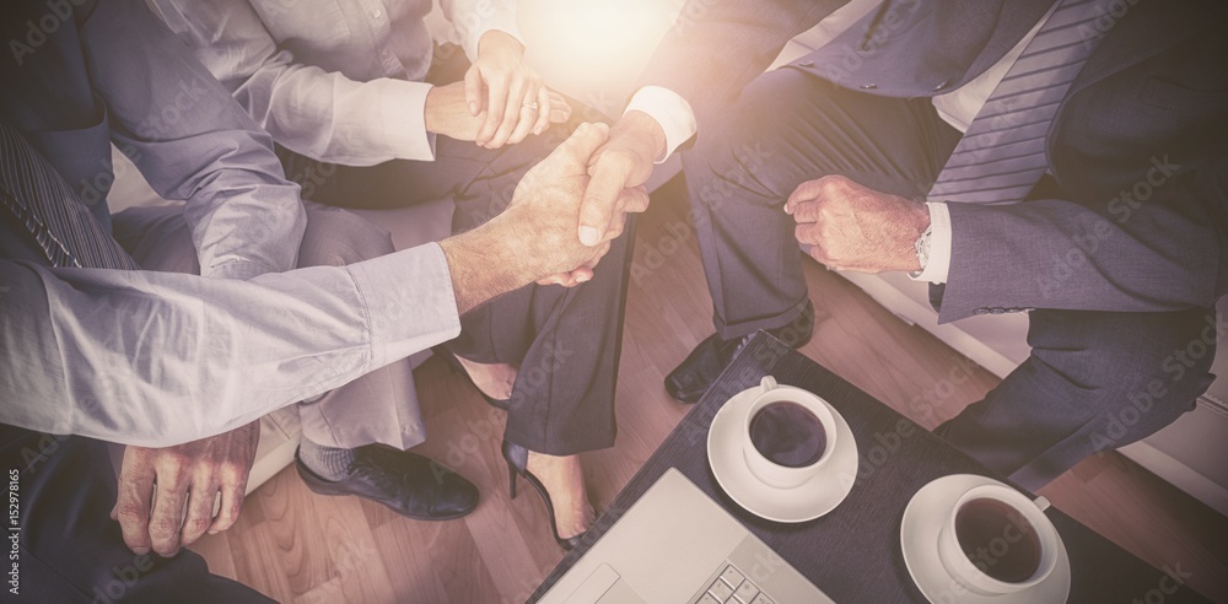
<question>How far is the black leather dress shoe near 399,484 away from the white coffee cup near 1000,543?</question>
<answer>About 77.8 cm.</answer>
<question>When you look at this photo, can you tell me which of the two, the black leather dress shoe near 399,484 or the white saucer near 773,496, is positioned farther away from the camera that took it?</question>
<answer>The black leather dress shoe.</answer>
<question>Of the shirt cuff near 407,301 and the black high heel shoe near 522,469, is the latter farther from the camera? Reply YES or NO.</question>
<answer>YES.</answer>
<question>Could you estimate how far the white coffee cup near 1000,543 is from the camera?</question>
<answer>About 52.3 cm.</answer>
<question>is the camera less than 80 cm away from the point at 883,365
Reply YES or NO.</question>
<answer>NO.</answer>
